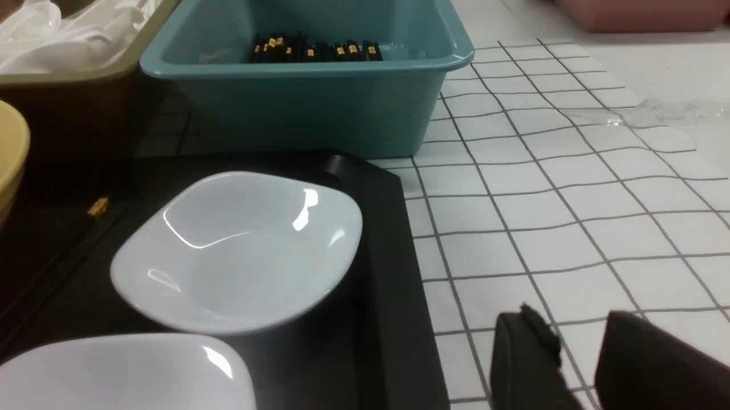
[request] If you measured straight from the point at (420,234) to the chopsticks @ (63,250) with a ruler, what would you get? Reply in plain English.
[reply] ~23.4 cm
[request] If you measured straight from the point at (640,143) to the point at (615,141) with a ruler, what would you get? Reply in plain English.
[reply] ~2.0 cm
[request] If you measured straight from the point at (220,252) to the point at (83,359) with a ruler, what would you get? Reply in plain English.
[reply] ~10.4 cm
